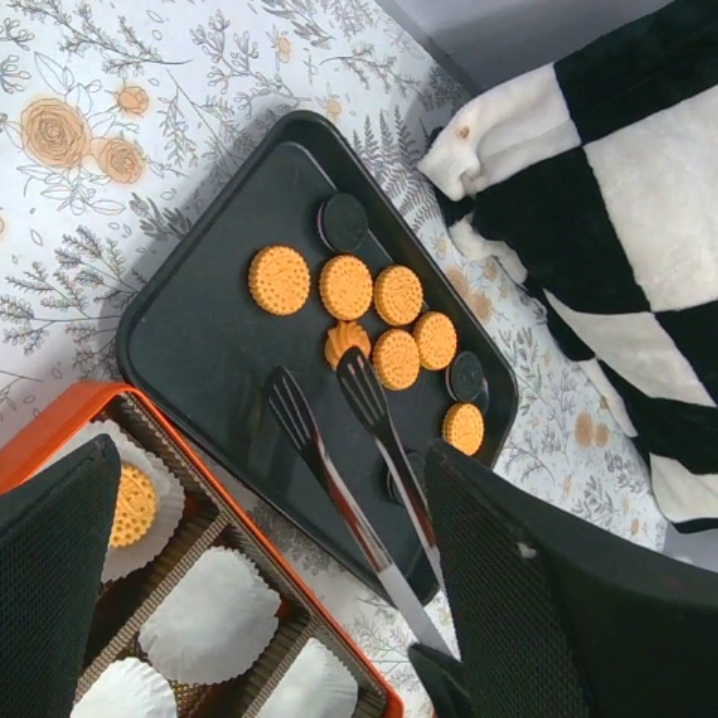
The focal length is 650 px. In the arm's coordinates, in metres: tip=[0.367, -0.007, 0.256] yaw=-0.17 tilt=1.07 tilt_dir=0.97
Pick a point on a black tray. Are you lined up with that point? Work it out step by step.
Black tray: pixel (213, 329)
Going straight down, the gripper lands at: (0, 416)
Gap right in the image ≈ 0.130 m
Gap up in the image ≈ 0.056 m
Image right, in the arm's axes = (cos(yaw), sin(yaw)) = (cos(-0.17), sin(-0.17)) = (0.986, -0.169)
Image up, in the arm's axes = (-sin(yaw), cos(yaw)) = (0.169, 0.986)
Move = gap right * image right + gap up * image up = 0.130 * (0.986, -0.169) + 0.056 * (0.169, 0.986) = (0.138, 0.033) m
New position = tip + move = (0.367, -0.007) + (0.138, 0.033) = (0.505, 0.026) m
Length of the move = sqrt(0.138^2 + 0.033^2) = 0.142 m
Lined up (within 0.02 m)? 0.142 >= 0.02, so no
